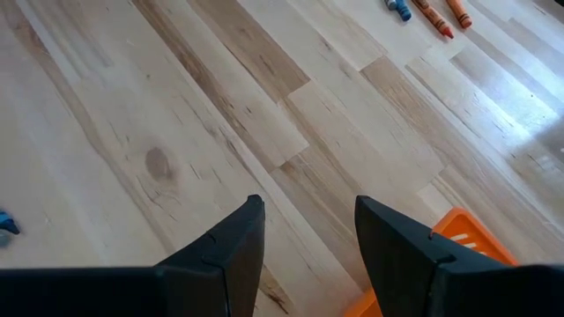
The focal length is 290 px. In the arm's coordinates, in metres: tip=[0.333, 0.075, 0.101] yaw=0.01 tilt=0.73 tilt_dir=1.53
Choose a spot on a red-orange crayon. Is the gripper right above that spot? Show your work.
Red-orange crayon: at (434, 17)
Going straight down, the gripper lands at: (295, 237)
Gap right in the image ≈ 0.152 m
Gap up in the image ≈ 0.232 m
Image right, in the arm's axes = (cos(yaw), sin(yaw)) = (cos(0.01), sin(0.01)) = (1.000, 0.010)
Image up, in the arm's axes = (-sin(yaw), cos(yaw)) = (-0.010, 1.000)
Move = gap right × image right + gap up × image up = 0.152 × (1.000, 0.010) + 0.232 × (-0.010, 1.000) = (0.150, 0.234) m
New position = tip + move = (0.333, 0.075) + (0.150, 0.234) = (0.483, 0.309) m
Length of the move = √(0.150² + 0.234²) = 0.278 m
Lined up (within 0.02 m)? 0.278 ≥ 0.02, so no
